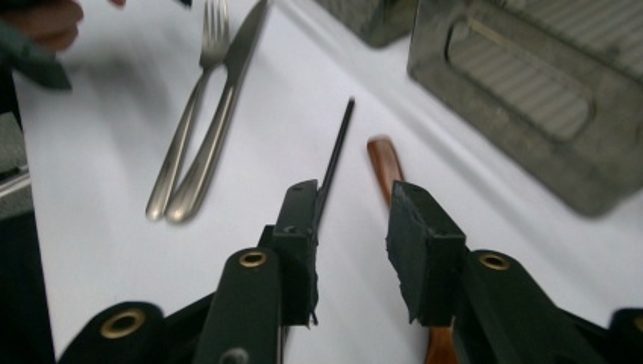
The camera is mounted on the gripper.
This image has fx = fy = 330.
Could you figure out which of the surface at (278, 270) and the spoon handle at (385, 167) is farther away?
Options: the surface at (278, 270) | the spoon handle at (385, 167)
the spoon handle at (385, 167)
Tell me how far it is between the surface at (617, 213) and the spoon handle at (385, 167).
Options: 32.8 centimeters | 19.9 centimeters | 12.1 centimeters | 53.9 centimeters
12.1 centimeters
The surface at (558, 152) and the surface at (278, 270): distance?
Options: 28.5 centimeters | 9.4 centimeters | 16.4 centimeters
16.4 centimeters
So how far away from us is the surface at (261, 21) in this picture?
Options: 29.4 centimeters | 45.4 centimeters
29.4 centimeters
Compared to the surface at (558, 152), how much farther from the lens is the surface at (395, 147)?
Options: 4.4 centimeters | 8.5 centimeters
4.4 centimeters
